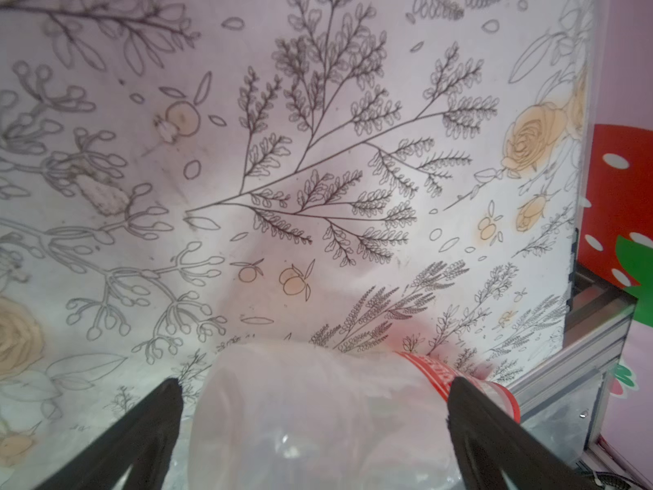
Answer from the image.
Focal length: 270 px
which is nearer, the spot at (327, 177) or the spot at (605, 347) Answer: the spot at (327, 177)
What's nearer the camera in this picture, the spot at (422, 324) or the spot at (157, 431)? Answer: the spot at (157, 431)
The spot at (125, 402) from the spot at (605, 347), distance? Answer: 36.8 cm
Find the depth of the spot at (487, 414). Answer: 7.9 cm
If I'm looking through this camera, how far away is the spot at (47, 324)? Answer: 9.1 cm
